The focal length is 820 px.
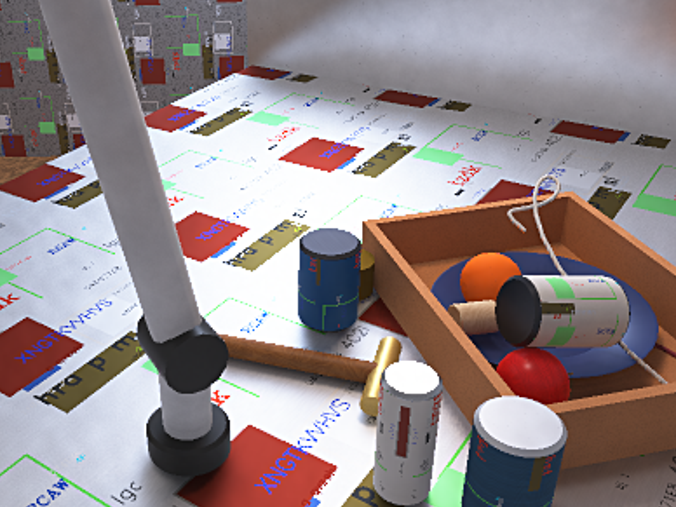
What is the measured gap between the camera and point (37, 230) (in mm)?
1217

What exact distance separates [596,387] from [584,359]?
3.4cm

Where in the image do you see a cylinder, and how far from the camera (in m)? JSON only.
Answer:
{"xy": [474, 317], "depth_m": 0.963}

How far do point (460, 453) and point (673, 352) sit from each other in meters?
0.304

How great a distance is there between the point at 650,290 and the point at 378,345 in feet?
1.113

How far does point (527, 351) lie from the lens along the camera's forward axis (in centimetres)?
88.0

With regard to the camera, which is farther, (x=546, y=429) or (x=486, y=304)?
(x=486, y=304)

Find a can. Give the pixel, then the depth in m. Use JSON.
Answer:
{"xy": [513, 467], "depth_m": 0.713}

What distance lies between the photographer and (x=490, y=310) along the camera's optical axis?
0.971 metres

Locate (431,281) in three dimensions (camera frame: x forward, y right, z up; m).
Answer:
(1.125, 0.119, -0.037)

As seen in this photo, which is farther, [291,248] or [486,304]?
[291,248]

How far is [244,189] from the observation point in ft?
4.458

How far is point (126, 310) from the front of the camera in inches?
40.96

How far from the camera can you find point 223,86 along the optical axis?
70.96 inches

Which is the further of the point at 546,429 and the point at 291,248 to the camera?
the point at 291,248

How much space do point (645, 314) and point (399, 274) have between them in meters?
0.280

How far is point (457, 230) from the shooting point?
3.797 ft

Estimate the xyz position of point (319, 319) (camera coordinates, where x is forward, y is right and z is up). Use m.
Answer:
(1.007, -0.024, -0.080)

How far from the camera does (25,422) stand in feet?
2.787

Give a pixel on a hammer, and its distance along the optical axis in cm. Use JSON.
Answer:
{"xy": [323, 363], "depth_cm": 93.3}
